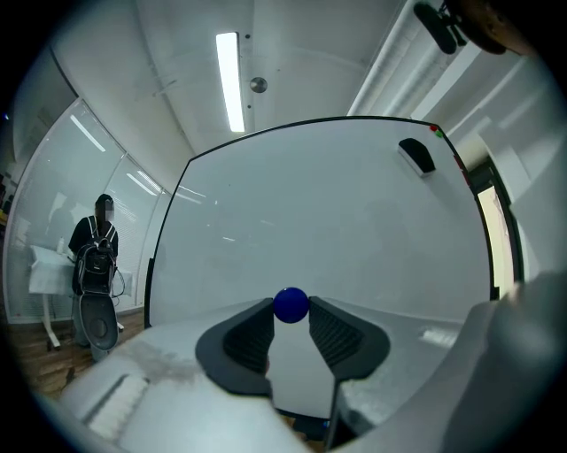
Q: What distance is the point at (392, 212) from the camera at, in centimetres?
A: Approx. 24.3 cm.
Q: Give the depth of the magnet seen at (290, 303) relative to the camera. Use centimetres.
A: Approx. 9.8 cm.
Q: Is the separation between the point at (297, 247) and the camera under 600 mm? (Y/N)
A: Y.
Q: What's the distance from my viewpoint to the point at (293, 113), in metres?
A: Approx. 1.587 m.
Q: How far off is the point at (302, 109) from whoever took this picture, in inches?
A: Approx. 59.2 in.
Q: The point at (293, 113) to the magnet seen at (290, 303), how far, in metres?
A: Approx. 2.278 m.
